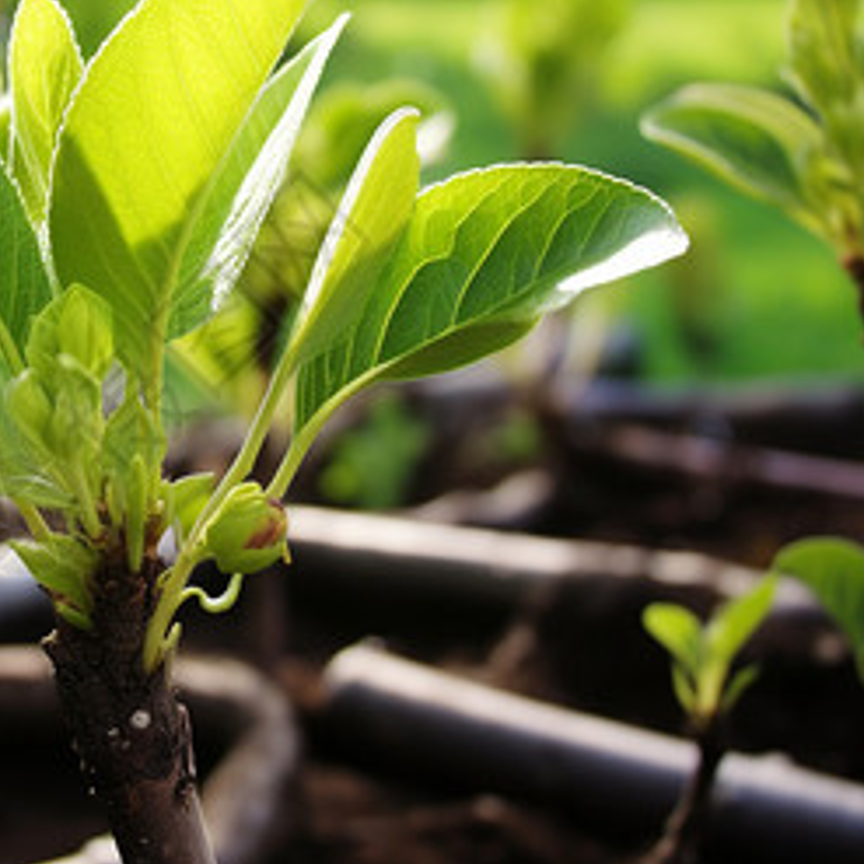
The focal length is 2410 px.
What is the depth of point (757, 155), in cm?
54.4
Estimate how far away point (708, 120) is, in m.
0.55
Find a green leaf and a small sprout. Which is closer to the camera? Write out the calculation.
Green leaf: pixel (180, 106), depth ~ 41.5 cm
Small sprout: pixel (711, 652), depth ~ 53.8 cm
Depths: 41.5 < 53.8
Closer to the camera: green leaf
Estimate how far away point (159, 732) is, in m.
0.42
